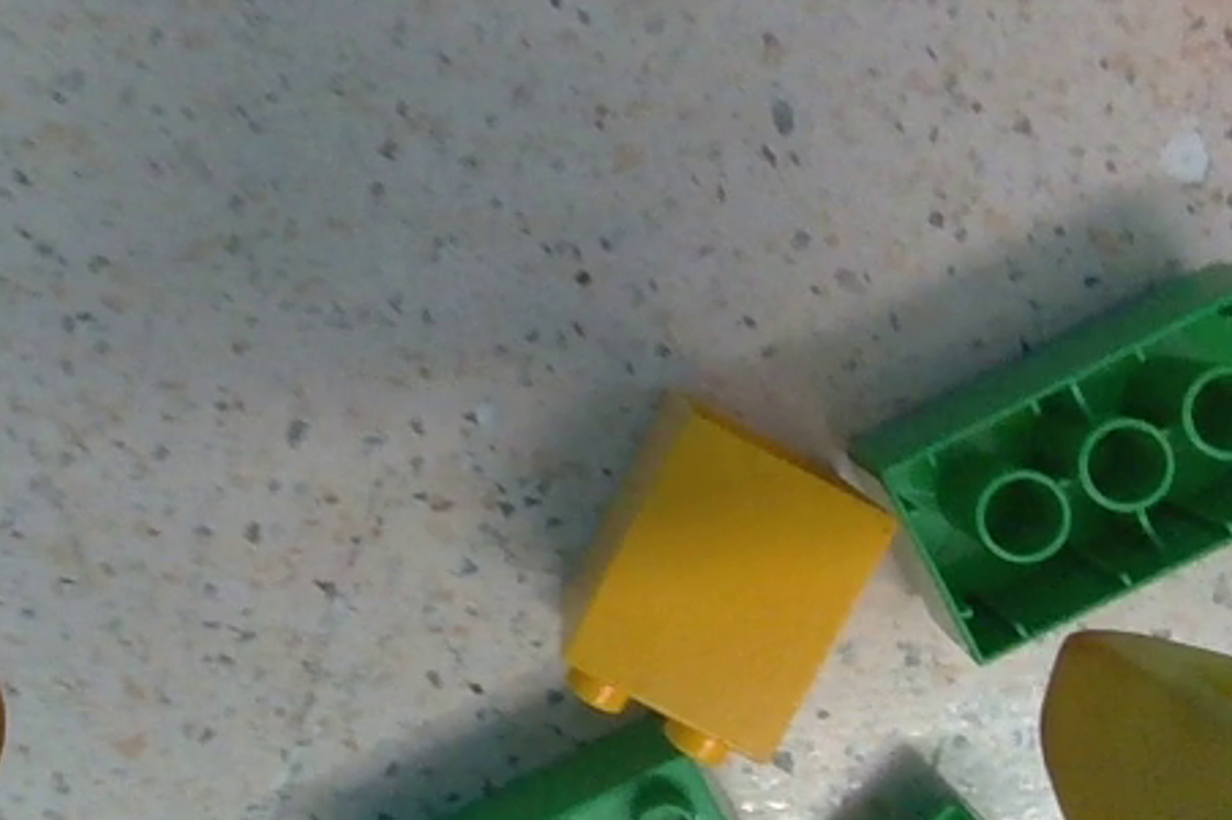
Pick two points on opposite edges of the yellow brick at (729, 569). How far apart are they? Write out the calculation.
Physical size ~ 3.9 cm
Opposite edges: (658, 712), (787, 454)
Size in the image = sqrt((787 - 658)**2 + (712 - 454)**2) = 288 px
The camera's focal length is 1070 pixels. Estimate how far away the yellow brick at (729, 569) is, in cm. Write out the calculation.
Distance from the camera = focal length * physical size / size in the image = 1070 * 3.9 / 288 = 14.5 cm
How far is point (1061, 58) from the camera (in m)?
0.168
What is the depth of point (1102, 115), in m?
0.168
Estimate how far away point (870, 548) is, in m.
0.142
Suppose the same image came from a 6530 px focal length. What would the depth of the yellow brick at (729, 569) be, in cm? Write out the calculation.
Distance from the camera = focal length * physical size / size in the image = 6530 * 3.9 / 288 = 88.4 cm
